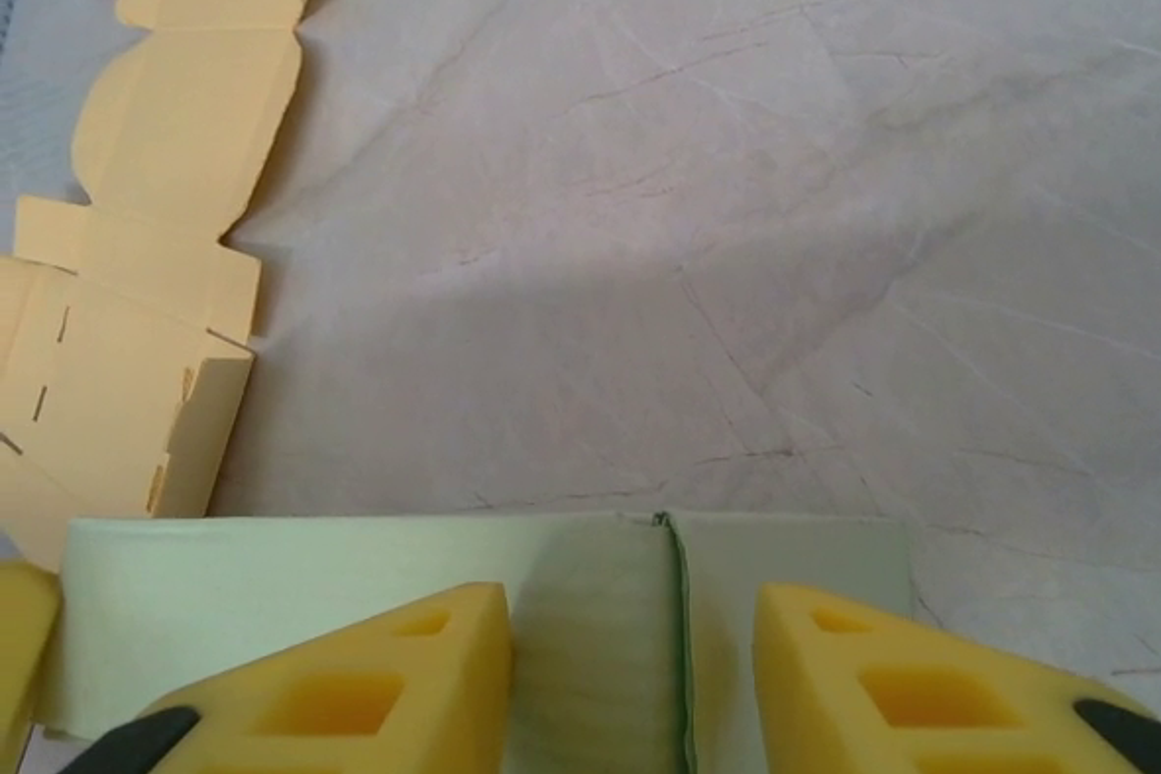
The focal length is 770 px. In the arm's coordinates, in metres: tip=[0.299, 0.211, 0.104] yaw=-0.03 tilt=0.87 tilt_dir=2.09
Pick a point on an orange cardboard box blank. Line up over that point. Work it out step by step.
Orange cardboard box blank: at (124, 299)
Going straight down, the gripper lands at: (631, 623)
Gap right in the picture ≈ -0.353 m
Gap up in the picture ≈ 0.125 m
Picture right, in the arm's axes = (cos(yaw), sin(yaw)) = (cos(-0.03), sin(-0.03)) = (1.000, -0.030)
Picture up, in the arm's axes = (-sin(yaw), cos(yaw)) = (0.030, 1.000)
Move = gap right × picture right + gap up × picture up = -0.353 × (1.000, -0.030) + 0.125 × (0.030, 1.000) = (-0.349, 0.136) m
Target = tip + move = (0.299, 0.211) + (-0.349, 0.136) = (-0.050, 0.347) m
Length of the move = √((-0.349)² + 0.136²) = 0.375 m
Already lined up (within 0.02 m)? 0.375 ≥ 0.02, so no
